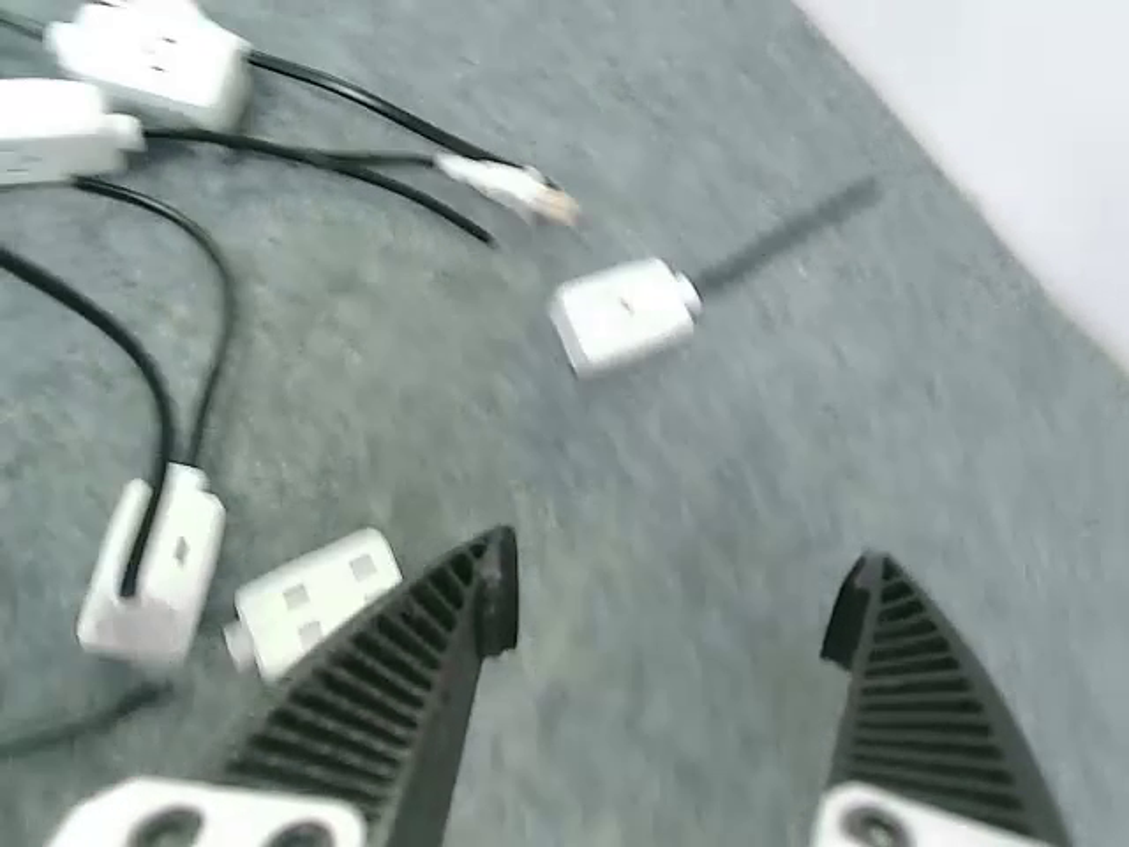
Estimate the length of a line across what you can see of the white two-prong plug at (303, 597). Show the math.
Physical size ≈ 5.8 cm
Edges: (231, 655), (382, 535)
Size in pixels = sqrt((382 - 231)^2 + (655 - 535)^2) = 193 px
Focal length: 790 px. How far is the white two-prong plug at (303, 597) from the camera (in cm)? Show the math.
Distance = focal length * physical size / size in pixels = 790 * 5.8 / 193 = 23.7 cm
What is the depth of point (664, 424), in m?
0.320
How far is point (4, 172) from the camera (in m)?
0.256
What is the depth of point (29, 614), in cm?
24.1
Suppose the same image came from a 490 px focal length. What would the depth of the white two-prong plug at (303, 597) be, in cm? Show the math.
Distance = focal length * physical size / size in pixels = 490 * 5.8 / 193 = 14.7 cm
